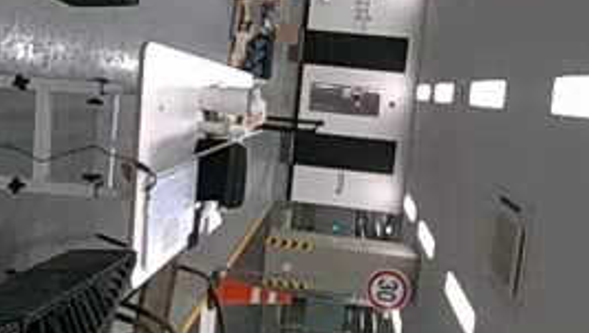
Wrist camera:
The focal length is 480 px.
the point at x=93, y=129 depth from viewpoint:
2.3m.
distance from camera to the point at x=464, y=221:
5.3m.
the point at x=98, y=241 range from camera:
2.4m.
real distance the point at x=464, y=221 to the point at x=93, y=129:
4.2m.
